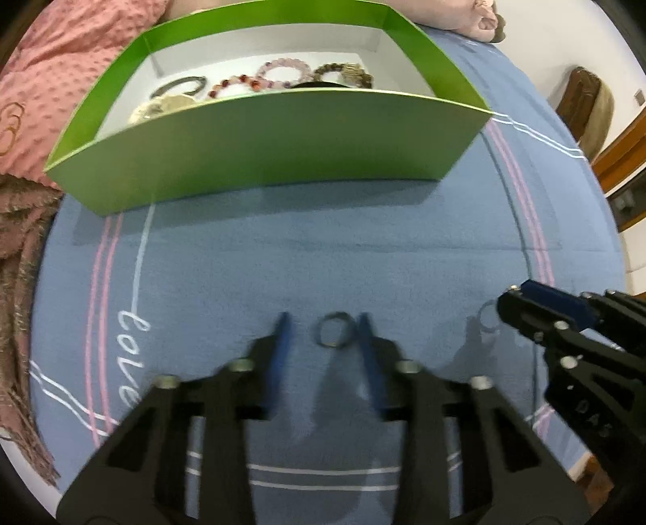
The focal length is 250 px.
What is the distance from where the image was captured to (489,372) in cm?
12.5

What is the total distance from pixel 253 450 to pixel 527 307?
0.554ft

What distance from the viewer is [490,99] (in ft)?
0.73

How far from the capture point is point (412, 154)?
0.14m

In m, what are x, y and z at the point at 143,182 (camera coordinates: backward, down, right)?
(-0.119, -0.047, -0.112)

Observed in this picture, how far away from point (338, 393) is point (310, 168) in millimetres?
129

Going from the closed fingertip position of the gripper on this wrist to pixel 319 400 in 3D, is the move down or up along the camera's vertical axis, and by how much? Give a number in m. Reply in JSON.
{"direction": "down", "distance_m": 0.042}

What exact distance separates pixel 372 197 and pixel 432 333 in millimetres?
94

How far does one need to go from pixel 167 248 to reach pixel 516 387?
26.2 centimetres

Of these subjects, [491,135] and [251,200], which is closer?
[251,200]

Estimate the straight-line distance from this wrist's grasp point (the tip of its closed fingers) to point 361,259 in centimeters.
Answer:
4.3

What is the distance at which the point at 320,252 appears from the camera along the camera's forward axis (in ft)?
0.47

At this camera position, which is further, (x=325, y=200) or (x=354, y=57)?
(x=354, y=57)

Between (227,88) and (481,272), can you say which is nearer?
(481,272)

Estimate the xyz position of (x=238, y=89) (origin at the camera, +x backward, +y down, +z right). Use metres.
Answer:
(-0.182, -0.156, -0.078)

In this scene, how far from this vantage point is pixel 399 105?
0.10 metres

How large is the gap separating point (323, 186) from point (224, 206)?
0.07m

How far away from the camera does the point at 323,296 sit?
0.14 metres

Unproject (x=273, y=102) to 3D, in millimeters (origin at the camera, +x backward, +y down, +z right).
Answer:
(-90, -66, -21)

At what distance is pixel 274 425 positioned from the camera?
11.1 centimetres

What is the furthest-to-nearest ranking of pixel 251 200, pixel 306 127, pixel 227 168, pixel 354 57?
pixel 354 57 > pixel 251 200 > pixel 227 168 > pixel 306 127

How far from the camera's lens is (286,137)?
113mm

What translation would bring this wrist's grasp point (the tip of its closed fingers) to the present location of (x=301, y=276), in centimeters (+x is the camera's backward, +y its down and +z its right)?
(-0.8, -2.4, -1.2)

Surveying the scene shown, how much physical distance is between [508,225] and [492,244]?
0.03 meters

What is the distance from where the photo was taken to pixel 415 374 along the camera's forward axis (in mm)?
75

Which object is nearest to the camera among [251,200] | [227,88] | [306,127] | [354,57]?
[306,127]

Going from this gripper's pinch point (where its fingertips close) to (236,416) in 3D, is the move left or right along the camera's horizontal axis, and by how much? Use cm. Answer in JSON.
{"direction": "left", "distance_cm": 2.5}
